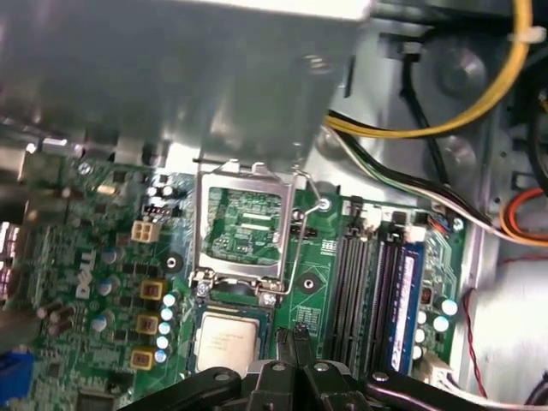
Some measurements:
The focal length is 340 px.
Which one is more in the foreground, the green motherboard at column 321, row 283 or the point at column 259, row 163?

the point at column 259, row 163

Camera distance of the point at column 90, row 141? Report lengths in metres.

~0.183 m

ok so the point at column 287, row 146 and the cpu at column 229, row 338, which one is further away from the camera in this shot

the cpu at column 229, row 338

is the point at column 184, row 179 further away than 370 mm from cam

nope

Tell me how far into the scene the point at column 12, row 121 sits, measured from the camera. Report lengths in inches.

~6.1 in

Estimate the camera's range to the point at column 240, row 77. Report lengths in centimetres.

~6.8 cm

